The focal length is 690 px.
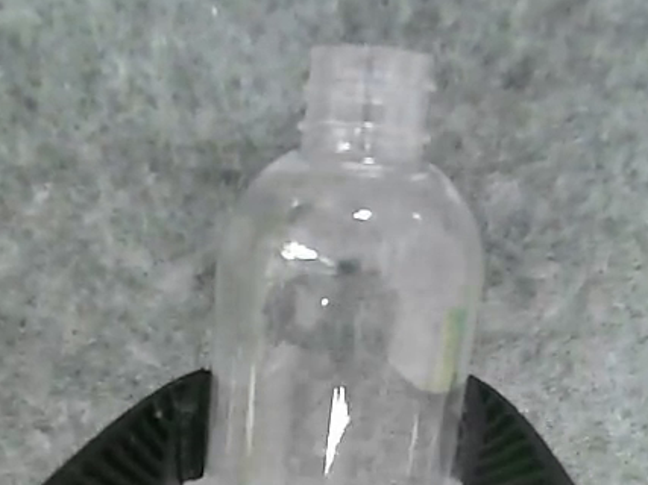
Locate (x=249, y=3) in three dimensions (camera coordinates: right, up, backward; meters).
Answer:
(-0.012, 0.040, -0.116)

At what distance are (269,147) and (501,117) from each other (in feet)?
0.146

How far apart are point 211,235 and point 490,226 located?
0.178 ft

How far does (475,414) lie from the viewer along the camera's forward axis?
0.393 feet

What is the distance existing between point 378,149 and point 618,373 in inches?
3.10

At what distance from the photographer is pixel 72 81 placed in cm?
11.2

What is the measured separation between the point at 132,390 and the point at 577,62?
0.103m

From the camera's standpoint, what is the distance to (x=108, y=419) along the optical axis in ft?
0.415

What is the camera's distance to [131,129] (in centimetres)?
11.6

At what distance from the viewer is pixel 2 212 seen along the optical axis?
0.372ft

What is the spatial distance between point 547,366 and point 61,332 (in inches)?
3.87

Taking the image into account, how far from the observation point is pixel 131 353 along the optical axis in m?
0.125

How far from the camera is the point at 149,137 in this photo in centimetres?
11.7

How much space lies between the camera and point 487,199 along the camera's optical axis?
13.5 centimetres

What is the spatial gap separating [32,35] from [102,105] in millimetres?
15

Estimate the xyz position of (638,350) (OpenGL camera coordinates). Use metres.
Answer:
(0.067, -0.024, -0.152)

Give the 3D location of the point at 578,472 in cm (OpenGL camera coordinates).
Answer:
(5.7, -5.2, -15.6)

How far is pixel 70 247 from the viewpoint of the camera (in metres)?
0.118
